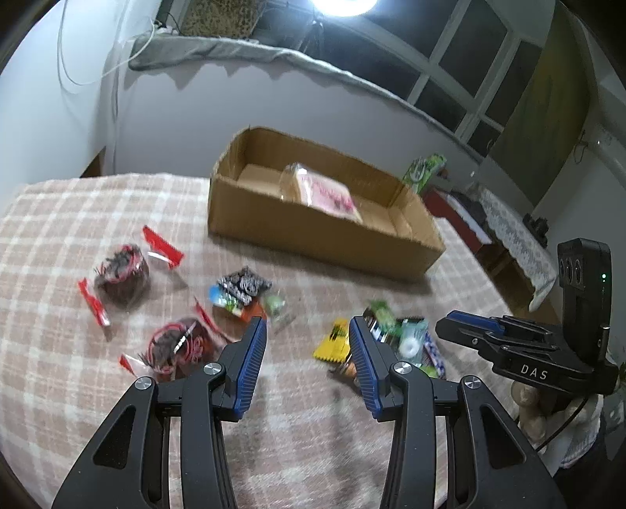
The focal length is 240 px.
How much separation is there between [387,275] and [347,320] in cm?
8.7

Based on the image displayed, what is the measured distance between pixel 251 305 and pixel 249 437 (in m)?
0.095

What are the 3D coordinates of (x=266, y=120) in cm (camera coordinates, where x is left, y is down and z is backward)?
(12.2, -40.2, -60.5)

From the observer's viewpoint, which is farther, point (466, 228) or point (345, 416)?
point (466, 228)

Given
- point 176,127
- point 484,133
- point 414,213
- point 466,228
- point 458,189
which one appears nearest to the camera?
point 414,213

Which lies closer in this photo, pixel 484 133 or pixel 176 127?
pixel 176 127

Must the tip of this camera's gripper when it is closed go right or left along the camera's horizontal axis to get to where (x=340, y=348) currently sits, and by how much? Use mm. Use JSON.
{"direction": "right", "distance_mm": 24}

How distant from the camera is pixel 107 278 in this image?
0.413 ft

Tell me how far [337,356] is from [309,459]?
8.0cm

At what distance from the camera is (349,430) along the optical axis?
14.0cm

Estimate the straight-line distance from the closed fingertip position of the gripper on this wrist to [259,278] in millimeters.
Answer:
87

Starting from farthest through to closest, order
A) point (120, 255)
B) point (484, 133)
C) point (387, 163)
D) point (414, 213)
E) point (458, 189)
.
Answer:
point (484, 133) > point (458, 189) > point (387, 163) > point (414, 213) > point (120, 255)

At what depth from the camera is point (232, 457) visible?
10.4 centimetres

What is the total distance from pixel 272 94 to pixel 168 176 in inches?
18.34

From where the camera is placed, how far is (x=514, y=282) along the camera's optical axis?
44.03 inches

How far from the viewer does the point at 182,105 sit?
48.7 cm

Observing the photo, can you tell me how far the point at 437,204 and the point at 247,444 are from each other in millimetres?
964

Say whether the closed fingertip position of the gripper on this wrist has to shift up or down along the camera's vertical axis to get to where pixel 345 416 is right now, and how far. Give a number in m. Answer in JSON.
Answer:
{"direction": "down", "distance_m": 0.079}

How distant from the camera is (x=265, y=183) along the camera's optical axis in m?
0.306

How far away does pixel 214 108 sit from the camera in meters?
0.529

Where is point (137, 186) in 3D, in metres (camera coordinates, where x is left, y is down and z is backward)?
(0.202, -0.088, -0.223)

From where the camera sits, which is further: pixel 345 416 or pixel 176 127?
pixel 176 127

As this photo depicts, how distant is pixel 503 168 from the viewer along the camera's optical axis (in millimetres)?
944

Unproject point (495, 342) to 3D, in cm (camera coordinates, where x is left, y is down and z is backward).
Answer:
(-13.2, 5.8, -12.4)

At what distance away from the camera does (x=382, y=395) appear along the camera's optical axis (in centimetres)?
6.8

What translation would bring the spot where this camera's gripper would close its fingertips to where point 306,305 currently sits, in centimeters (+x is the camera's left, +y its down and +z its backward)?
(0.1, 0.5, -7.8)

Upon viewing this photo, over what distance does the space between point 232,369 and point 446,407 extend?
0.077 meters
